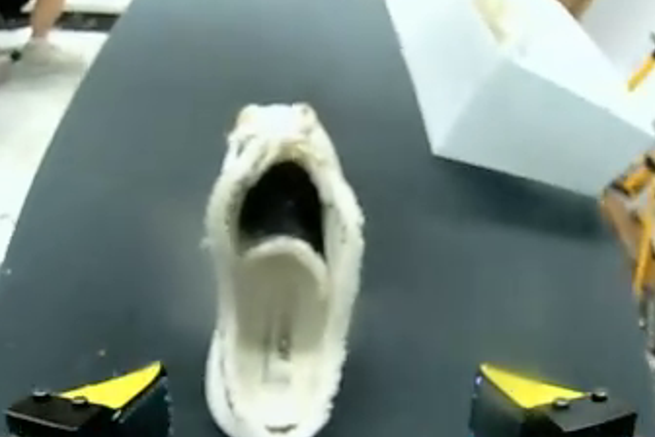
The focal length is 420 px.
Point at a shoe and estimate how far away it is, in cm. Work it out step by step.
Pixel: (277, 276)
Edge pixels: (213, 278), (359, 278)
Size in the image = 359 − 213 = 146 px
Physical size ≈ 8.1 cm
Depth = focal length × physical size / size in the image = 420 × 8.1 / 146 = 23.3 cm
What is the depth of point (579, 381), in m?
0.338
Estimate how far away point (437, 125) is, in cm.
43.7
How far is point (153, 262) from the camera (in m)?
0.285
